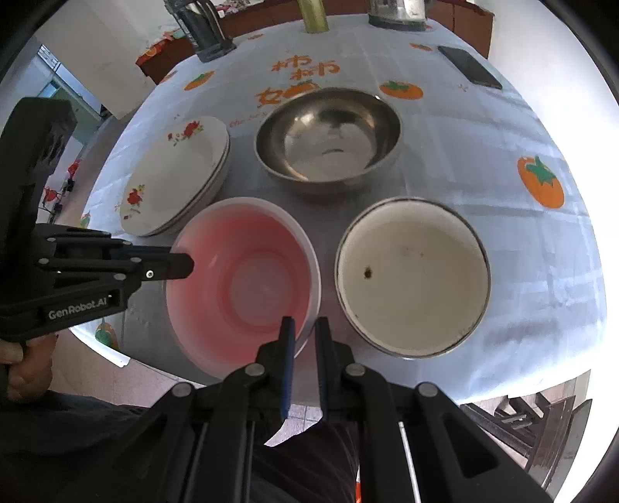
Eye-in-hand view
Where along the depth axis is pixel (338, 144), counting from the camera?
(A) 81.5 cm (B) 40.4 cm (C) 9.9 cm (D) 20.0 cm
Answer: (D)
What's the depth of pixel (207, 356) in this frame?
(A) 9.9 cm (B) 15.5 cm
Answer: (B)
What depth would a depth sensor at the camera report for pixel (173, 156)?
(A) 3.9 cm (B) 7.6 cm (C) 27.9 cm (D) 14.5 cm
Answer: (C)
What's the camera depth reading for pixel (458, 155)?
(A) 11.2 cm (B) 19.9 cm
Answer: (B)
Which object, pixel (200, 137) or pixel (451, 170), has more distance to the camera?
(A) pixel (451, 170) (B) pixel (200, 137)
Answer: (B)
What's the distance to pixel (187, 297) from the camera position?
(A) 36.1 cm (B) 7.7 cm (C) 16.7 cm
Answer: (C)
